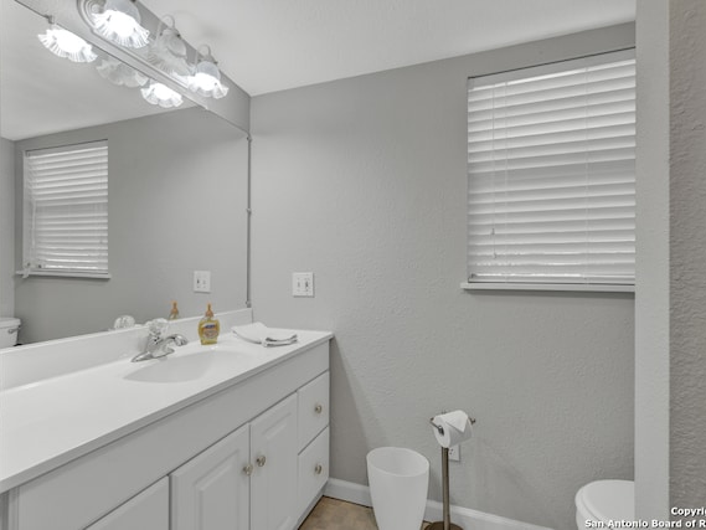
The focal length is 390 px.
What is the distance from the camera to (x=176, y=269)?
1.81 m

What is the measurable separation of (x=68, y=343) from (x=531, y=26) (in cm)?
211

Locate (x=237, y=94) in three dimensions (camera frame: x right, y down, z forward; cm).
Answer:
(-62, -92, 211)

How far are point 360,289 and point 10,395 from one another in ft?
4.41

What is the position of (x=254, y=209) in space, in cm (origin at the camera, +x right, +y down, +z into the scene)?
(-55, -31, 218)

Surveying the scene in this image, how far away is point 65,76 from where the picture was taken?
4.31 ft

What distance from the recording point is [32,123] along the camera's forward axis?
1.22 m

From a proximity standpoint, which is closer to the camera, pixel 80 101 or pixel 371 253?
pixel 80 101

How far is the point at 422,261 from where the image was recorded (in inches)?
72.8

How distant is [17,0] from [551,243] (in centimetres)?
206

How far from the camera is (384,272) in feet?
6.30

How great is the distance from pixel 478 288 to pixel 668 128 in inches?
50.1

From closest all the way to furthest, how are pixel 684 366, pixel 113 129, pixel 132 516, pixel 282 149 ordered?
pixel 684 366 < pixel 132 516 < pixel 113 129 < pixel 282 149

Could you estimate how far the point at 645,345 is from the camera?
626 mm

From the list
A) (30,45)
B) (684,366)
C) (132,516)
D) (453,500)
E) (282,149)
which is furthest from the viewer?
(282,149)

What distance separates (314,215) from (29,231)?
3.83 ft

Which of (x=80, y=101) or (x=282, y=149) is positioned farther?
(x=282, y=149)

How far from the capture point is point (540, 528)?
166 centimetres

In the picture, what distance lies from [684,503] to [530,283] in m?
1.26

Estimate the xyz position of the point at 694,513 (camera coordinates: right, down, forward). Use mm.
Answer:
(430, 313, 486)

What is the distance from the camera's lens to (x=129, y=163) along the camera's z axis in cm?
158

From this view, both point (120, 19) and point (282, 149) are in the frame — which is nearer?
point (120, 19)

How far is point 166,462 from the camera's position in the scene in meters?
1.02
